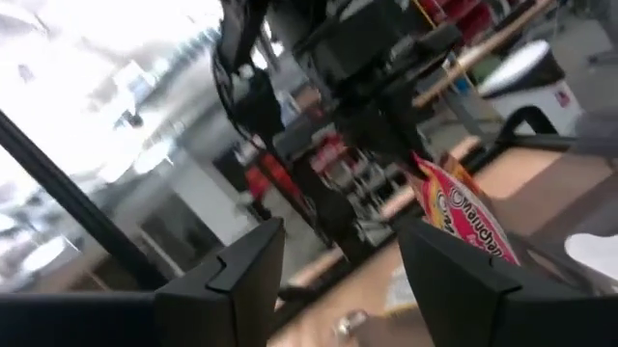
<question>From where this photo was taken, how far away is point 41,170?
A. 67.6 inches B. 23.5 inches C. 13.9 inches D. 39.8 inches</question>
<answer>B</answer>
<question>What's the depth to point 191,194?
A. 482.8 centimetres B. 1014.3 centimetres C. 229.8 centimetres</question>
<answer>A</answer>
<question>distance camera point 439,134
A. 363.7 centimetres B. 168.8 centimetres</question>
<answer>A</answer>
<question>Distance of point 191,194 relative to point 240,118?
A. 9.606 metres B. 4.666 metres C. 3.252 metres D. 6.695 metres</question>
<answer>B</answer>
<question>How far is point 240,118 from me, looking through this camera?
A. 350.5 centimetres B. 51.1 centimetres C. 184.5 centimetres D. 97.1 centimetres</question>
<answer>B</answer>
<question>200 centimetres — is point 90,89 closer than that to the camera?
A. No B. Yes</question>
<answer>A</answer>
